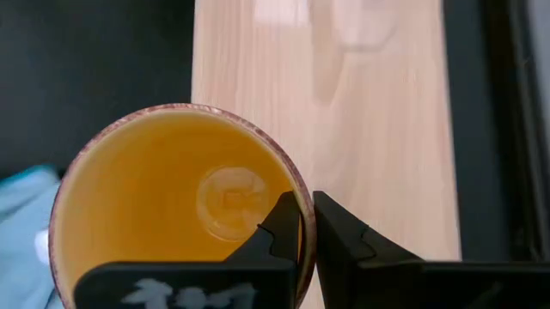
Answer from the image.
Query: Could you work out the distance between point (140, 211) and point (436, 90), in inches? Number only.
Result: 8.5
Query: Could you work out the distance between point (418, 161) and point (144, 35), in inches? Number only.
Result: 10.4
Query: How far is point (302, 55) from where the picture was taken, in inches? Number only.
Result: 8.4
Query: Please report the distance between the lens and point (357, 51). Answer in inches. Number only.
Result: 8.4
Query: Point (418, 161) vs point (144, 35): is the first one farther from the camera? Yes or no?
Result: no
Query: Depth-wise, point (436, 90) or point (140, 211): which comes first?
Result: point (140, 211)
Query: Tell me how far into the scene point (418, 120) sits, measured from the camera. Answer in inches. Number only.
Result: 8.2
